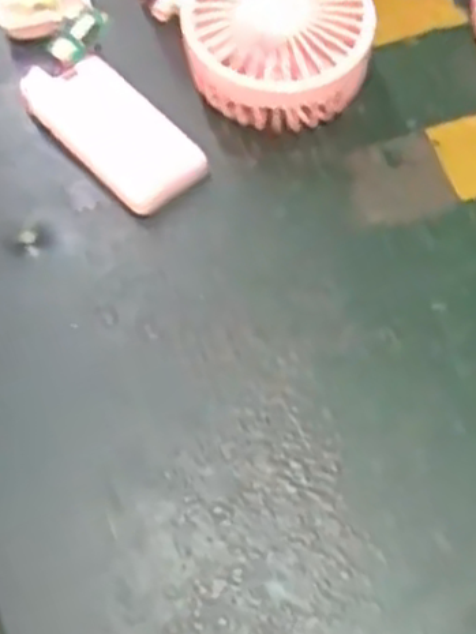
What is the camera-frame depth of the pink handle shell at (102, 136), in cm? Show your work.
Edge pixels: (33, 66), (173, 199)
Actual size across the line of sight ≈ 9.2 cm
Size in the image = √((173 - 33)² + (199 - 66)²) = 193 px
Focal length ≈ 920 px
Distance = focal length × actual size / size in the image = 920 × 9.2 / 193 = 43.9 cm
